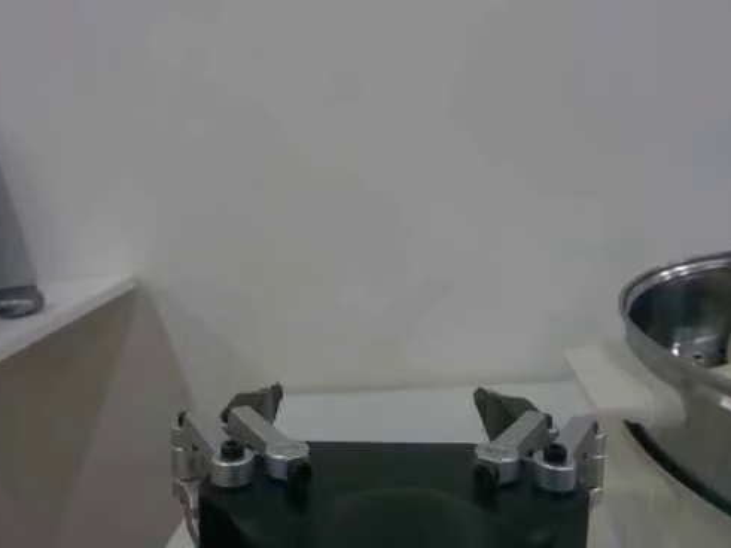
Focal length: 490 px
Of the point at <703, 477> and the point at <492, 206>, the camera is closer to the point at <703, 477>.
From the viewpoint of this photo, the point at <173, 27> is 0.640 meters away.
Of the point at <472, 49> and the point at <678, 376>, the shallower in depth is the point at <678, 376>.
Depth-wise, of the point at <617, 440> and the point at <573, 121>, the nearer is the point at <617, 440>.
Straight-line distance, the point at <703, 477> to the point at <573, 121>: 0.445 meters.
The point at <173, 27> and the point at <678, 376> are 0.679 meters apart.
